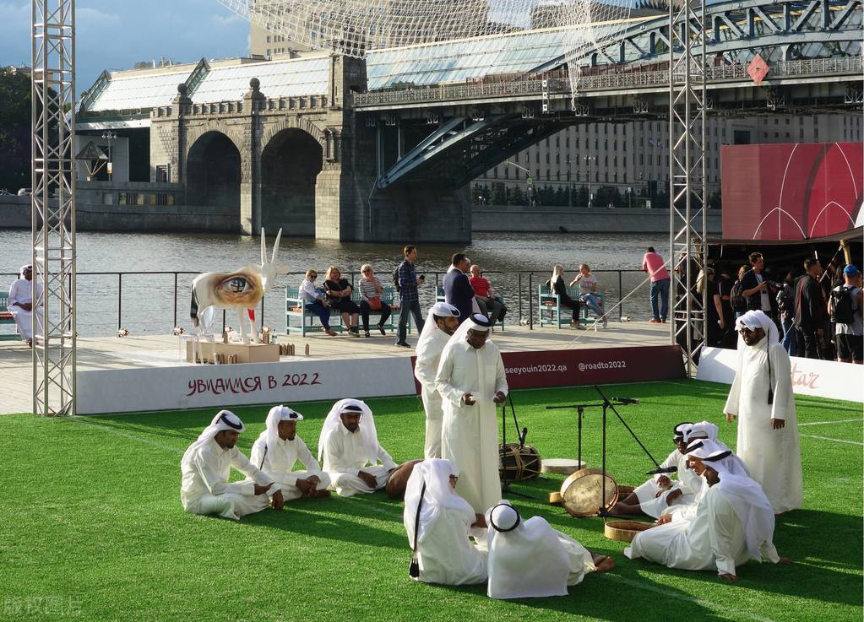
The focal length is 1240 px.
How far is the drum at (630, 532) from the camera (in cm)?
961.7
